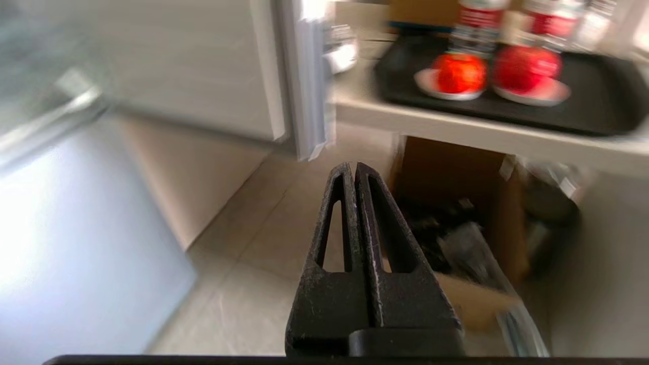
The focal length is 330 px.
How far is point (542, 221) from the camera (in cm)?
100.4
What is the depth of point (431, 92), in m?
0.55
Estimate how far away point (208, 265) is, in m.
1.31
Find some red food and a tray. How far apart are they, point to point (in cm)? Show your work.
Red food: pixel (463, 69), depth ≈ 51.9 cm
Tray: pixel (605, 109), depth ≈ 50.2 cm
Offset in the image plane ≈ 22.4 cm
Depth offset = 51.9 - 50.2 = 1.7 cm
Total distance = √(offset in the image plane² + depth offset²) = √(22.4² + 1.7²) = 22.5 cm
